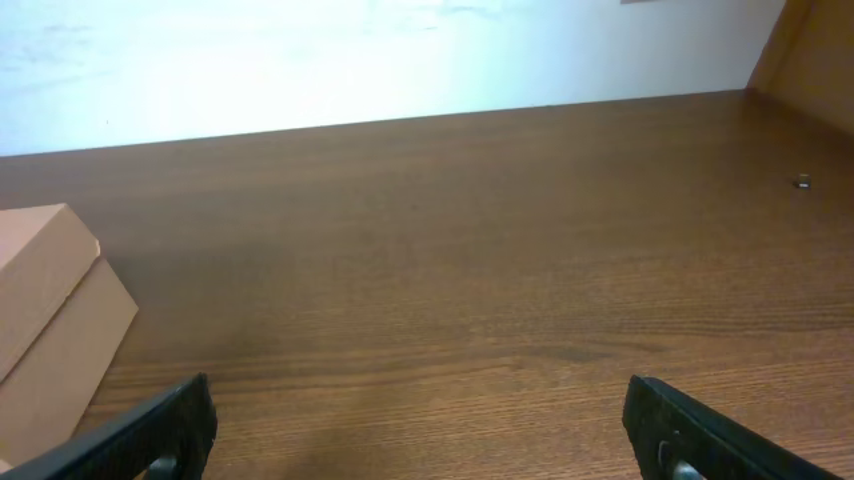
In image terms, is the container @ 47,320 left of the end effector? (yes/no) yes
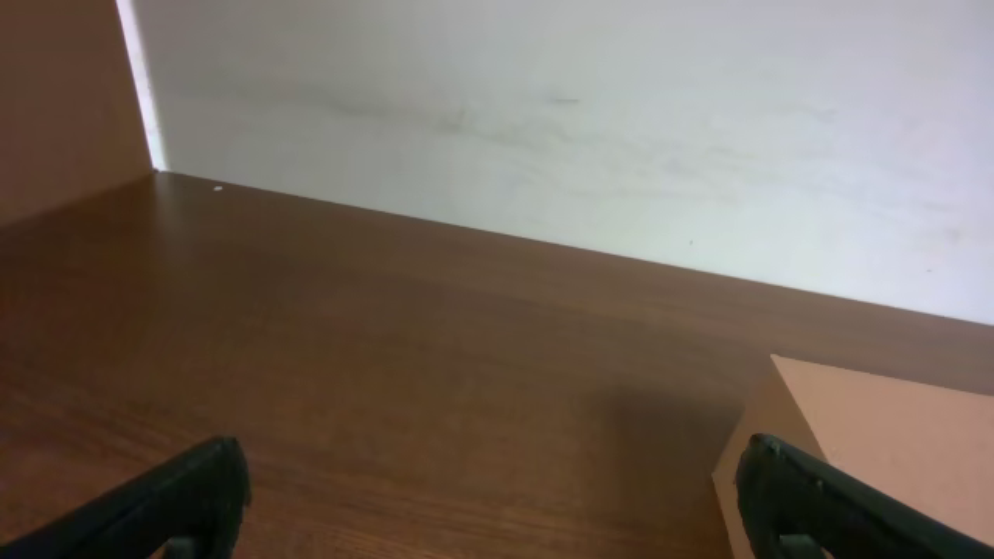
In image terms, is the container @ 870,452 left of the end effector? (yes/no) no
